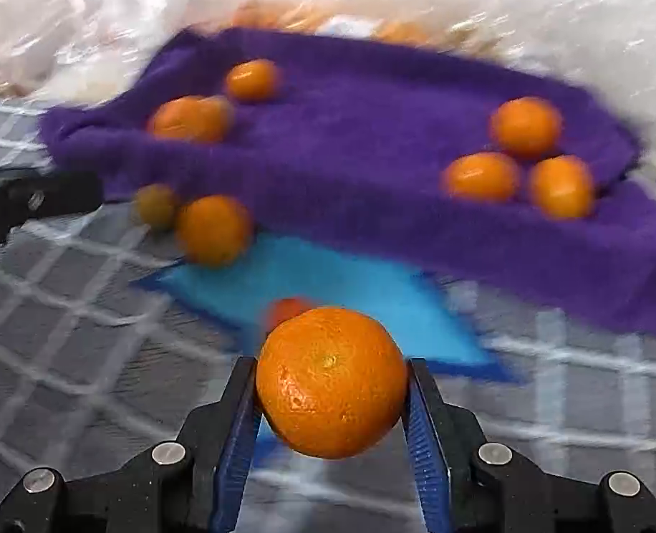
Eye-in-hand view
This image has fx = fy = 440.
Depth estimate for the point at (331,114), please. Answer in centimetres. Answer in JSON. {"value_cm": 29.6}
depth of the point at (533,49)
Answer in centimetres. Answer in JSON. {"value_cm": 32.6}
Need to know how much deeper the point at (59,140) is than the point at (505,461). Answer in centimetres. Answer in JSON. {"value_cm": 14.3}
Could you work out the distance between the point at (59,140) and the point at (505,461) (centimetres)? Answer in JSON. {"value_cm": 26.4}
